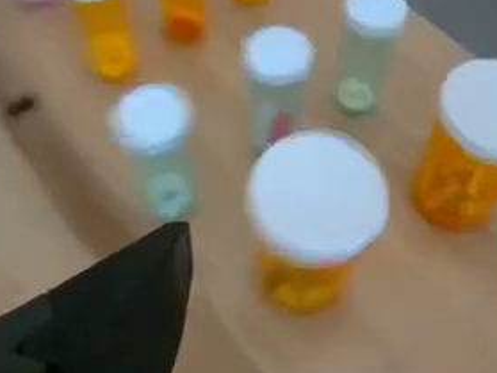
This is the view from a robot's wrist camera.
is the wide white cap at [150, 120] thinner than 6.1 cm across yep
